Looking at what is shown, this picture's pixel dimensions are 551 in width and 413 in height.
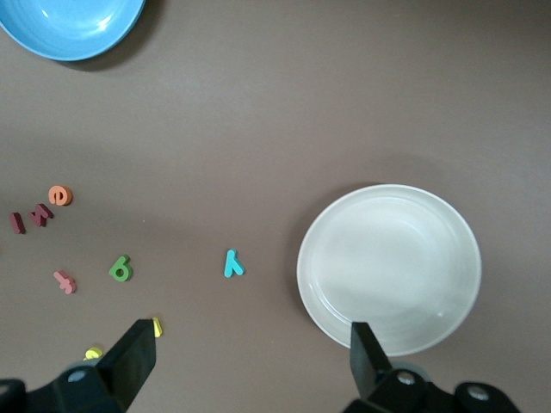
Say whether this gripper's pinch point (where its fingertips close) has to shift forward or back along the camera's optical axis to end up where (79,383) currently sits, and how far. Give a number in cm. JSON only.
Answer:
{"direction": "back", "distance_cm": 6.2}

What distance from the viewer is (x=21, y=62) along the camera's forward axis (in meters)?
0.409

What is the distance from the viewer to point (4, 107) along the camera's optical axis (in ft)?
1.378

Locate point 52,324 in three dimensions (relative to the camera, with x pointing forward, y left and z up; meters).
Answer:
(0.457, 0.312, -0.162)

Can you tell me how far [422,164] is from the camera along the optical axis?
0.372 meters

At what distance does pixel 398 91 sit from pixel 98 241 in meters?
0.409

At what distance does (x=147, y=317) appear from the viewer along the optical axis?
1.439 ft

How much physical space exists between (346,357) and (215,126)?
326mm

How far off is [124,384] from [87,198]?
0.366 metres

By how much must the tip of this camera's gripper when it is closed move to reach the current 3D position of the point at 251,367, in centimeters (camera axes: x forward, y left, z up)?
(26.8, 2.3, -14.9)

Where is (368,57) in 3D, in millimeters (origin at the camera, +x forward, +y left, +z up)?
(364, -100, 166)

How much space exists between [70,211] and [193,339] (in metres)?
0.232

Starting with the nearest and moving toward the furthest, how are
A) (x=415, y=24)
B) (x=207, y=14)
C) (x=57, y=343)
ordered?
1. (x=415, y=24)
2. (x=207, y=14)
3. (x=57, y=343)

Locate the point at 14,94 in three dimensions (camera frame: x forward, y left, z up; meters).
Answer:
(0.416, 0.332, 0.143)

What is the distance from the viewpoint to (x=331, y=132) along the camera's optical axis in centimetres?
37.9

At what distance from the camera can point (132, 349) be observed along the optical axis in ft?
0.414

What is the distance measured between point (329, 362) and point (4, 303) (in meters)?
0.452

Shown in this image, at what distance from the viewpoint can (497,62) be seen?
35.0 centimetres

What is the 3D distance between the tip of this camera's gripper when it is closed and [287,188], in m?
0.245

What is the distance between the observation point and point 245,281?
1.363 ft

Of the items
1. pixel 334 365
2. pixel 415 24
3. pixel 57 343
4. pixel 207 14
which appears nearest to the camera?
pixel 415 24

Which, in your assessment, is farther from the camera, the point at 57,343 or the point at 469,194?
the point at 57,343

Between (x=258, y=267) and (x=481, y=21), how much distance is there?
36.5 cm

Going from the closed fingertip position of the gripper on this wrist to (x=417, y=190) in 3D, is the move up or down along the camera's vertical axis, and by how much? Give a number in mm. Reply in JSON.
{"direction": "up", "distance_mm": 78}

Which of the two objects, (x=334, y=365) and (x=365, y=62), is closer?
(x=365, y=62)

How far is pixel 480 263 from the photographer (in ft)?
1.165
